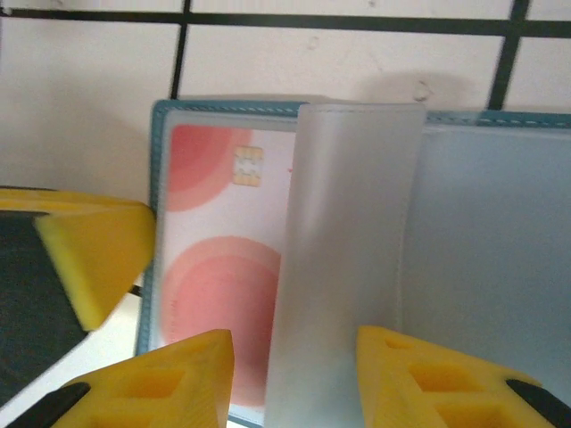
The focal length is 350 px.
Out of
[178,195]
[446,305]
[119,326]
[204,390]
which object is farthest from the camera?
[119,326]

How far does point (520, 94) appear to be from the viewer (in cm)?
8.7

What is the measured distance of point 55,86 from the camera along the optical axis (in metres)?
0.144

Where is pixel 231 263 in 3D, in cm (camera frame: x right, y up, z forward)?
(-1.6, -1.4, 10.6)

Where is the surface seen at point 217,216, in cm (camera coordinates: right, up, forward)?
(-2.0, 0.0, 10.6)

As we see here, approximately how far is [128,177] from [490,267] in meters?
0.123

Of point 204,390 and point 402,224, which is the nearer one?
point 204,390

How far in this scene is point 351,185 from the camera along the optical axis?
83 mm

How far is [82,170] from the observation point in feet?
0.464

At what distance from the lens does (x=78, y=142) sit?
0.141 metres

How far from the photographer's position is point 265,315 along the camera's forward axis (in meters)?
0.103

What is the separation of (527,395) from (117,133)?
143 mm

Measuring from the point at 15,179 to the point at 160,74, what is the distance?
8.9cm

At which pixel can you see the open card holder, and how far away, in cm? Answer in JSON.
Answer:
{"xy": [500, 250], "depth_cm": 8.4}

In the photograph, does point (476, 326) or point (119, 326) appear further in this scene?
point (119, 326)

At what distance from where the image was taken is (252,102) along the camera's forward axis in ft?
0.340

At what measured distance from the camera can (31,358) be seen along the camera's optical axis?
0.088m

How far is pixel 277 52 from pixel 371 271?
2.84 inches
